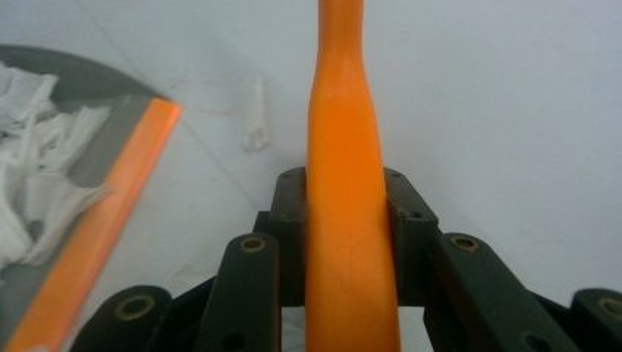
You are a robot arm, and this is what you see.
(1) 0.2 m: is pixel column 192, row 211 farther than that from the camera? True or false?
Solution: False.
(2) What's farther from the viewpoint: pixel column 366, row 100 or pixel column 423, row 18?
Solution: Pixel column 423, row 18.
(3) How far are pixel column 366, row 100 and pixel column 253, row 189 from each other, in m?
Solution: Approximately 0.08 m.
